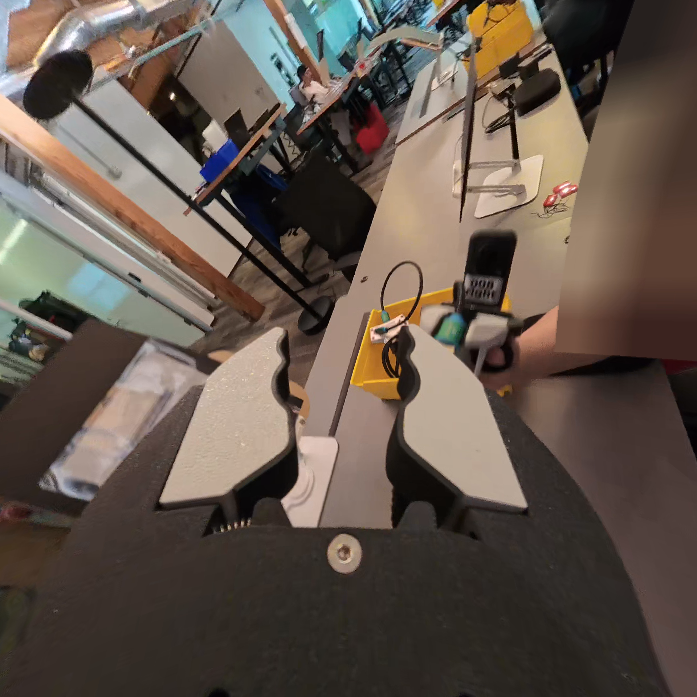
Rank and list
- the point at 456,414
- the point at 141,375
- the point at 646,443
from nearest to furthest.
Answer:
the point at 456,414, the point at 646,443, the point at 141,375

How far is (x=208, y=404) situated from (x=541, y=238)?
80.7 cm

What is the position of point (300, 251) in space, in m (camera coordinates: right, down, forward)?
(-0.624, -1.269, 3.821)

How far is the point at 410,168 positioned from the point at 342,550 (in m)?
1.673

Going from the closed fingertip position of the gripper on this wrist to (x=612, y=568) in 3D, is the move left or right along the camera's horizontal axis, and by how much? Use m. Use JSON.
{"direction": "right", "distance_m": 0.048}

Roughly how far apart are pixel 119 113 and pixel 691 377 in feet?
21.448

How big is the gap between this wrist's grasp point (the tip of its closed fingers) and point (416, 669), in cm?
11.8

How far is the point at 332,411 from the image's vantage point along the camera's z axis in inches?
29.84

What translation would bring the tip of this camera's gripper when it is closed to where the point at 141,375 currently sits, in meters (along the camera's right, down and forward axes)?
(-0.338, 0.053, 0.335)

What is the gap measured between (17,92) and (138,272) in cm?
170.9

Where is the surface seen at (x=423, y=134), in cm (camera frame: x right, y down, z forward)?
(40.5, -115.1, 157.3)

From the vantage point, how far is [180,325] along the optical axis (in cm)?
418.7

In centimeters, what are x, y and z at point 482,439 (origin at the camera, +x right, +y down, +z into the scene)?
(3.4, 2.3, 7.5)

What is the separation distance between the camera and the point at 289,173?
3.122 m

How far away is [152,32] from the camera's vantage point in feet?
13.815

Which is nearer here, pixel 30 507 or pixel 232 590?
pixel 232 590

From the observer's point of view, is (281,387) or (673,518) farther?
(673,518)

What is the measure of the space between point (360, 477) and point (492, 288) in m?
0.452

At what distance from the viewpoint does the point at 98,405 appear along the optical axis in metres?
0.444

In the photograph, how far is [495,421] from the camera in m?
0.080

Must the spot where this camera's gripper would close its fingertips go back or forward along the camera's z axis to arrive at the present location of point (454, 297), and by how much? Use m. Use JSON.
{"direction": "forward", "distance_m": 0.204}

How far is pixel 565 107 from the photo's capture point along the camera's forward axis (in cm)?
94.3

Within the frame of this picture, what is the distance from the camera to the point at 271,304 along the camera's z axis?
3401mm

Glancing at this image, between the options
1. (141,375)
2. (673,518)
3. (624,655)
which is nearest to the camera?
(624,655)

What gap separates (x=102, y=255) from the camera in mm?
3417

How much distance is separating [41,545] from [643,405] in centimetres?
358.5
